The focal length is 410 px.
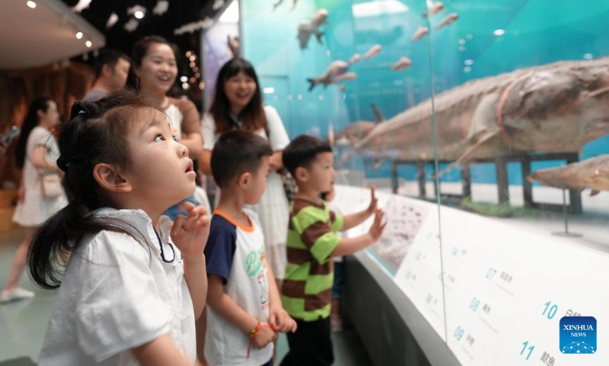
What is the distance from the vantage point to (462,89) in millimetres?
1735

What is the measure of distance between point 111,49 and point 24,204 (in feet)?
4.02

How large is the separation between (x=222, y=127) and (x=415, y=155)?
112 cm

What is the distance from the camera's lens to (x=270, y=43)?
4.24m

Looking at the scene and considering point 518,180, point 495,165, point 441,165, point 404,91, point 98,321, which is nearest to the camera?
point 98,321

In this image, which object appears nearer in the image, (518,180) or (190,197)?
(518,180)

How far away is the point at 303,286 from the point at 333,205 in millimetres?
1847

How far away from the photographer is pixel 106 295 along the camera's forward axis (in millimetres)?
655

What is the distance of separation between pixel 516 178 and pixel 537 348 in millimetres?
478

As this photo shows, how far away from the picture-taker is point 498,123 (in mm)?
1369

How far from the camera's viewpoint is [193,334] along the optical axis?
0.85 m

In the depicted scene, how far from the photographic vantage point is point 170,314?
728 millimetres

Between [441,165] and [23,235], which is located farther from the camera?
[23,235]

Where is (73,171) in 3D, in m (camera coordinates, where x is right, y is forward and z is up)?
(-0.44, 0.79, 0.02)

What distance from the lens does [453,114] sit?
179 centimetres

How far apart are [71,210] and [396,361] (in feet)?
4.17

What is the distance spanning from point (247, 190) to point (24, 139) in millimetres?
1693

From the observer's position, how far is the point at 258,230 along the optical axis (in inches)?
56.5

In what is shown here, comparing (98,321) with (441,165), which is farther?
(441,165)

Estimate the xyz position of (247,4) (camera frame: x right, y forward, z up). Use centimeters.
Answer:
(-58, 425, 183)

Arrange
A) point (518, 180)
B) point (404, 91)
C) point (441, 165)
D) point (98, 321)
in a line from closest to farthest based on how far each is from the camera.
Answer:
point (98, 321)
point (518, 180)
point (441, 165)
point (404, 91)

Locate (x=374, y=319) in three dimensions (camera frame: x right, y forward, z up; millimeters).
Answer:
(329, 1935, -636)

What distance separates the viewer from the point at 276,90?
4.19m
